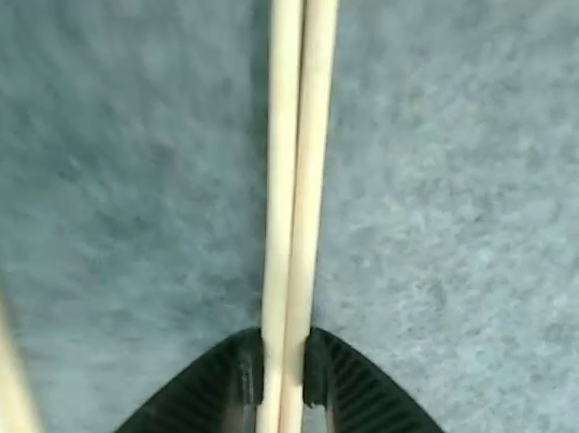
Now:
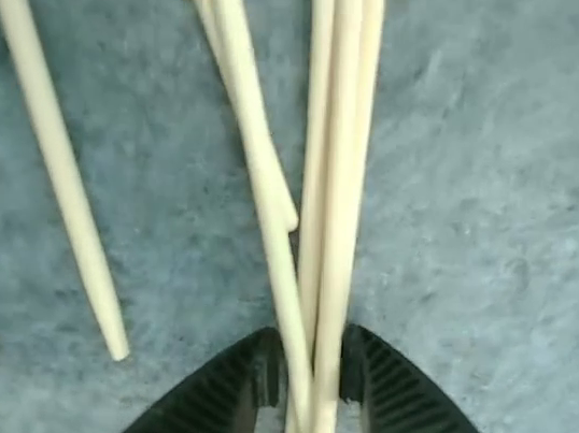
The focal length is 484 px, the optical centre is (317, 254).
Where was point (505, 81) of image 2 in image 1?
[384, 103]
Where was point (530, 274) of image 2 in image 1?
[445, 292]
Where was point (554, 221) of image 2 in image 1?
[462, 236]
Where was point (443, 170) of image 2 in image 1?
[336, 205]
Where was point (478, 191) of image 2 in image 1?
[376, 220]
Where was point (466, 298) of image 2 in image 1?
[384, 324]
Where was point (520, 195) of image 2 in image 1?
[421, 216]
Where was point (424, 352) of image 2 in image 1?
hidden
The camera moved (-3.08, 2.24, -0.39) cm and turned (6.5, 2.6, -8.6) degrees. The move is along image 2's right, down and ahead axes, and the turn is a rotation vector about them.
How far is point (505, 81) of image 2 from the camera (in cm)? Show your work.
Match in image 1: (384, 103)
Lens distortion: small
Without the rotation = (384, 103) rotated by (-6.5, -2.6, 8.6) degrees = (377, 172)
Shift in x = 377 - 505 = -128 px
Pixels from centre = 377 - 317 = 60 px
Depth = (focal length * move right - pixels from centre * move ahead) / shift = (484 * (-3.08) - 60 * (-0.39)) / (-128) = (-1490.72 - (-23.4)) / (-128) = -1467.32 / (-128) = 11.5 cm
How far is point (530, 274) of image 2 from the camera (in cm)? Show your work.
Match in image 1: (445, 292)
Lens distortion: small
Without the rotation = (445, 292) rotated by (-6.5, -2.6, 8.6) degrees = (413, 364)
Shift in x = 413 - 530 = -117 px
Pixels from centre = 413 - 317 = 96 px
Depth = (focal length * move right - pixels from centre * move ahead) / shift = (484 * (-3.08) - 96 * (-0.39)) / (-117) = (-1490.72 - (-37.44)) / (-117) = -1453.28 / (-117) = 12.4 cm
